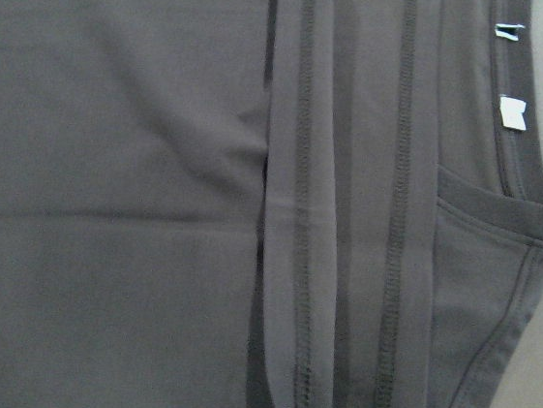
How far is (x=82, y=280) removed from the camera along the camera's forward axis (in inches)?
8.19

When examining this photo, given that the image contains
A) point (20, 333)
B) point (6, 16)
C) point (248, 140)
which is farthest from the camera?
point (6, 16)

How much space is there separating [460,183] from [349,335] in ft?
0.318

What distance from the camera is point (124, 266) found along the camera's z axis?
210mm

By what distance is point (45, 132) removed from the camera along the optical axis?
0.232 m

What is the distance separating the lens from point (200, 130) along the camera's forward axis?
0.235m

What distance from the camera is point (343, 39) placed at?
0.257 meters

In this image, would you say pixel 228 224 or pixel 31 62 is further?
pixel 31 62

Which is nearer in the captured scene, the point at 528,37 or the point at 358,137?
the point at 358,137

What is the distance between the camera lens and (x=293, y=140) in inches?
9.15

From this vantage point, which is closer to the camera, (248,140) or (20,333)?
(20,333)

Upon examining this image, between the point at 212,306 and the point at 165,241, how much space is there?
0.038 m

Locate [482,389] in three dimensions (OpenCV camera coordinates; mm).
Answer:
(93, 82, 196)

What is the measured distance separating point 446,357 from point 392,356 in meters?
0.025

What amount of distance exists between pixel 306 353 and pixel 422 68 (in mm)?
167

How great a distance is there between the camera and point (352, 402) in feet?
0.633

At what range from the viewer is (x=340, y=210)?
22.2 centimetres

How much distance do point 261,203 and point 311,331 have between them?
0.066 meters

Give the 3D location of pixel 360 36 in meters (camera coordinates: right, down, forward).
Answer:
(0.051, -0.096, 0.258)

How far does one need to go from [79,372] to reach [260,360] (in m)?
0.079

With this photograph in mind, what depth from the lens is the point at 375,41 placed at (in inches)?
10.10

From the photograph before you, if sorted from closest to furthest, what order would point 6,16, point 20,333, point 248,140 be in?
point 20,333, point 248,140, point 6,16

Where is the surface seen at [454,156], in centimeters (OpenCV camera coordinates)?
(9.6, -2.5, 23.4)
